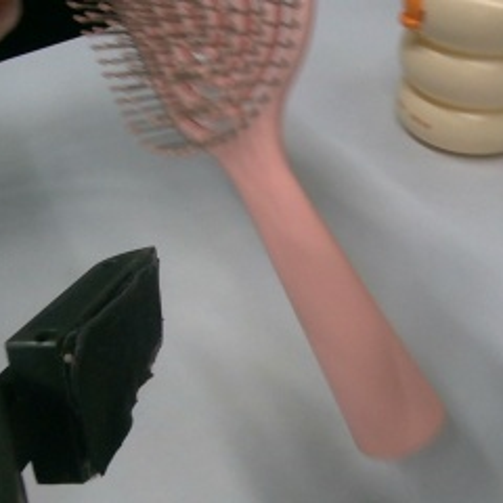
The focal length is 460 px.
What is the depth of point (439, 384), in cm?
19.4
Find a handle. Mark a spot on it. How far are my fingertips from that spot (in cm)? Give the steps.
Where the fingertips would meet: at (328, 277), depth ≈ 11.2 cm
Handle: at (321, 283), depth ≈ 14.3 cm
Forward = object depth - fingertip depth = 14.3 - 11.2 = 3.1 cm
Right of the fingertips ≈ 0.0 cm
Down from the fingertips ≈ 0.4 cm
Straight-line distance = √(forward² + right² + down²) = √(3.1² + 0.0² + 0.4²) = 3.1 cm
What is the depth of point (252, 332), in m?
0.220
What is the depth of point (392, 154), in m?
0.297
